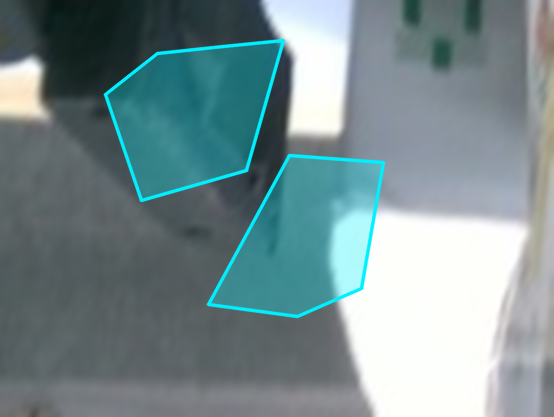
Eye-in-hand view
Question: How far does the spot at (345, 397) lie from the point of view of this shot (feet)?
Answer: About 5.4 feet

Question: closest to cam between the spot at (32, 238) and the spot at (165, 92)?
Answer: The spot at (165, 92)

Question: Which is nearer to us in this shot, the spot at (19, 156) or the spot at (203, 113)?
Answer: The spot at (203, 113)

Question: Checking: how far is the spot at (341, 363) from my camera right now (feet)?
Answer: About 5.2 feet

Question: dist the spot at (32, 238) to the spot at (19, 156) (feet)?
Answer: About 0.5 feet

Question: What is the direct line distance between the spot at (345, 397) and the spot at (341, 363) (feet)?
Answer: About 0.3 feet

